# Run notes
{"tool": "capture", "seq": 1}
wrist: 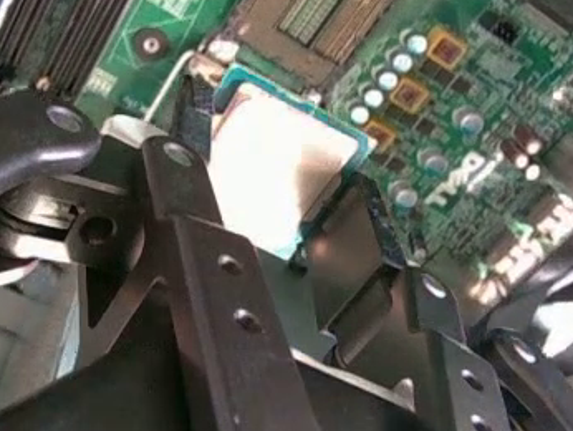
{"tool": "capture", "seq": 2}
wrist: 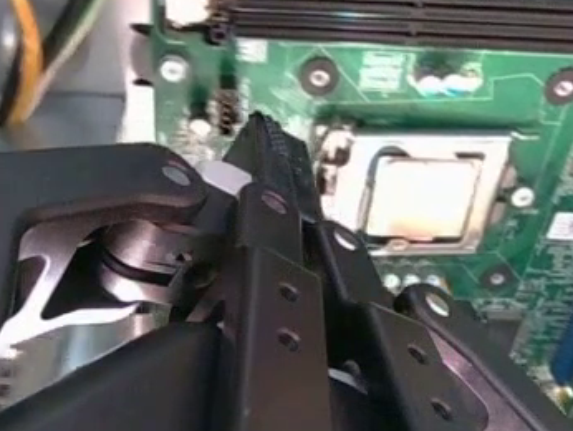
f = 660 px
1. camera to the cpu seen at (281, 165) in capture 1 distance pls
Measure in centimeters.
From where the picture was taken, the cpu seen at (281, 165) in capture 1 is about 15.2 centimetres away.
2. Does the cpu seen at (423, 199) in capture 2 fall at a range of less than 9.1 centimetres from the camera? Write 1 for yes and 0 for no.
0
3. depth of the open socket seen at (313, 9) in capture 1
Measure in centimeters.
In camera coordinates, the open socket seen at (313, 9) in capture 1 has a depth of 20.9 centimetres.
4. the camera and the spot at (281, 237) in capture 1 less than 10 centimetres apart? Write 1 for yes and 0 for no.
0
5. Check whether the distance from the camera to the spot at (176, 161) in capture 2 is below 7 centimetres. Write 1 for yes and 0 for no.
0
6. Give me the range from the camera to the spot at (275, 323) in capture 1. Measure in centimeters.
The distance between the lens and the spot at (275, 323) in capture 1 is 8.5 centimetres.
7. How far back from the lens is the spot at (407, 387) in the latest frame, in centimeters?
The camera sees the spot at (407, 387) in the latest frame at a depth of 9.0 centimetres.
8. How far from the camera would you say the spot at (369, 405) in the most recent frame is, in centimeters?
The range from the camera to the spot at (369, 405) in the most recent frame is 9.3 centimetres.
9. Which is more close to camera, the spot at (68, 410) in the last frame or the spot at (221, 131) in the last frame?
Weighing the spot at (68, 410) in the last frame against the spot at (221, 131) in the last frame for camera distance, the nearer is the spot at (68, 410) in the last frame.
